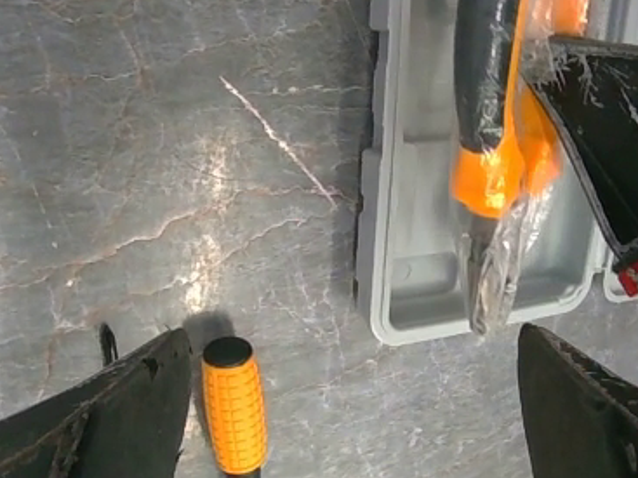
Query: How far are the tips of the gripper jaws from the screwdriver at x=233, y=407? Roughly is fine. Write numbers in words.
Result: Twelve centimetres
